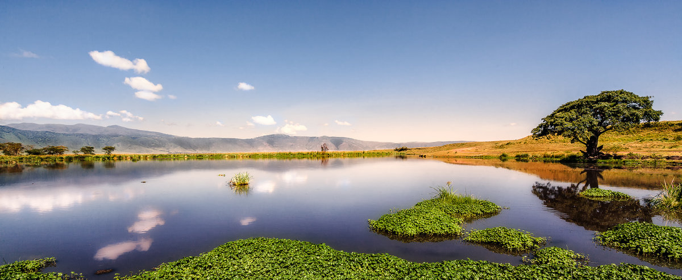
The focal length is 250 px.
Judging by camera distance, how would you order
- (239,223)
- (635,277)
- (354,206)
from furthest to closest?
1. (354,206)
2. (239,223)
3. (635,277)

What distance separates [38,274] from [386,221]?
13051 mm

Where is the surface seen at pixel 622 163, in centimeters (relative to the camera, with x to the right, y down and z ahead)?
(4867, 413, 4338)

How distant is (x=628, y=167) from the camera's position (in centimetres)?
3841

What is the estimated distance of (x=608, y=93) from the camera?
1761 inches

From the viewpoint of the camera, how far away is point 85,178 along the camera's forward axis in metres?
30.9

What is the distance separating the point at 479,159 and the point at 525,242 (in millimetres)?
62012

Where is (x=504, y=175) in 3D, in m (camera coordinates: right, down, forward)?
(21.40, 4.69, 32.88)

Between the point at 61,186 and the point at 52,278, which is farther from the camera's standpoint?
the point at 61,186

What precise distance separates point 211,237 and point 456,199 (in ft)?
49.1

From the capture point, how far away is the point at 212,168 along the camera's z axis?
1727 inches

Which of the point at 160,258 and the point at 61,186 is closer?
the point at 160,258

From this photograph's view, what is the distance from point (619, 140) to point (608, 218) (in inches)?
3342

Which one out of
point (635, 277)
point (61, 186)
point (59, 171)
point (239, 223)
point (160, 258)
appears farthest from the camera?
point (59, 171)

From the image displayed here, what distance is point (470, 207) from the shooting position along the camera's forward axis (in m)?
15.7

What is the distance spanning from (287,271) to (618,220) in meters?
17.9

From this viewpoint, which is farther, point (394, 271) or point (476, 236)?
point (476, 236)

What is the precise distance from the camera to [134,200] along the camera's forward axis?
1925 cm

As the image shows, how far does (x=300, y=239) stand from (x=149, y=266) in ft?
18.4

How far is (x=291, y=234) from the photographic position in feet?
40.3

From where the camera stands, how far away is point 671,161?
4181cm

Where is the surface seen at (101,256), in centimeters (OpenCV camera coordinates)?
(-926, 453, 970)

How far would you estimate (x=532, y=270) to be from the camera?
7.78 m
